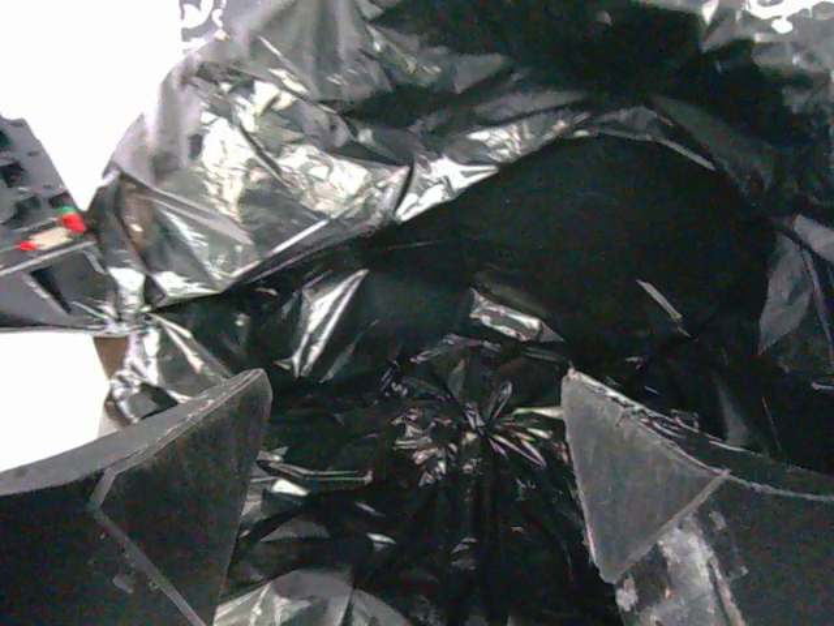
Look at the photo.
[request] What's the lateral misalignment of the glossy black trash bag at (326,209) relative to the jaws? Give it in centimeters. Positive means right.
[reply] -2.9
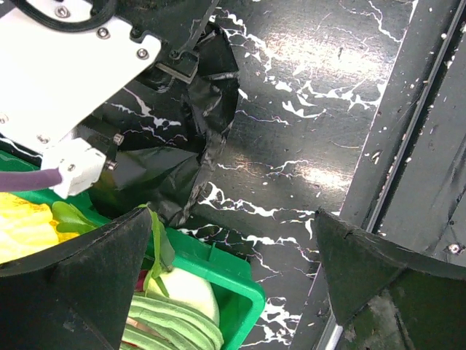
[request] What's the lateral misalignment of the metal rail at (403,146) relative to the jaws? Give it in centimeters. Positive means right.
[reply] 16.0
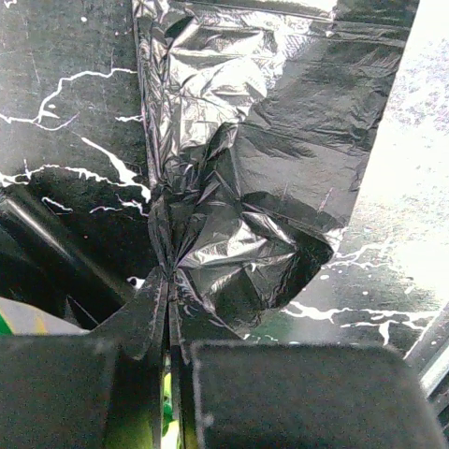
[request] What's the lateral misalignment of the bag at (246,178) relative to the jaws? Give it in centimeters. Use signs: + is right.
[reply] 4.0
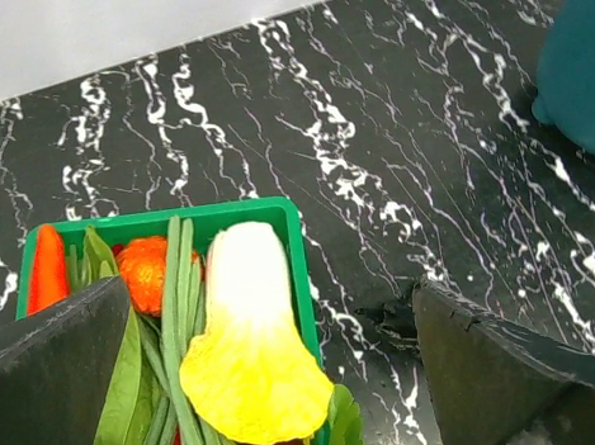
[request] What's the lateral misalignment of the yellow-white vegetable at (246,348) relative to the jaws? Give it in centimeters. Count right as positive.
[reply] -1.8
